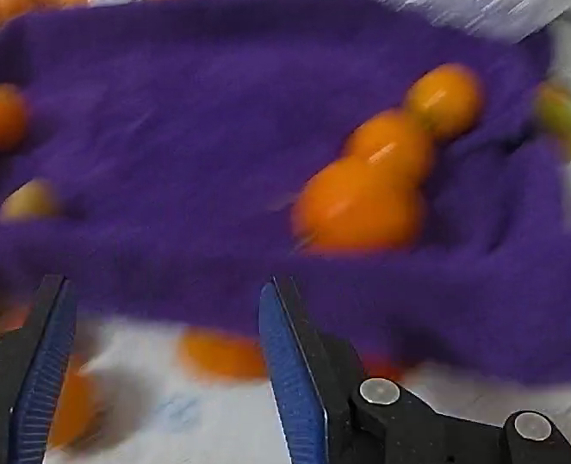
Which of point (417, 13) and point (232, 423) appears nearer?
point (232, 423)

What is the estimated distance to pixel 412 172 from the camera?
205 millimetres

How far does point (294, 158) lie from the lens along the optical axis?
24.1 centimetres

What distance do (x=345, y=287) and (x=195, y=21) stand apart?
0.757ft

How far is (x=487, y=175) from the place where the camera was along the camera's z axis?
0.213m

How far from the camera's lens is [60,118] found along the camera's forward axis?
28.8 cm

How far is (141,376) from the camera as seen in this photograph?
17.9 centimetres

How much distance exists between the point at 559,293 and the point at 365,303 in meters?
0.061

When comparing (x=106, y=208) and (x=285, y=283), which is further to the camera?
(x=106, y=208)

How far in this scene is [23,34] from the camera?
0.329 metres

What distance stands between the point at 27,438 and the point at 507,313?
0.134 m

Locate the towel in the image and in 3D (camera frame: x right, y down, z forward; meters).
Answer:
(244, 189), at (-0.018, -0.018, 0.232)

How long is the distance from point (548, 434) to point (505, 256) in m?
0.084

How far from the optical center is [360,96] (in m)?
0.270

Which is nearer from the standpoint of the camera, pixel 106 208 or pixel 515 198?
pixel 515 198

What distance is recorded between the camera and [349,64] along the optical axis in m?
0.293

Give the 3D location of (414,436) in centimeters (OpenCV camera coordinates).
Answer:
(2.1, 3.1, 7.5)

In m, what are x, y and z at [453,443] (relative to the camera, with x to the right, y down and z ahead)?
(0.029, 0.035, 0.080)
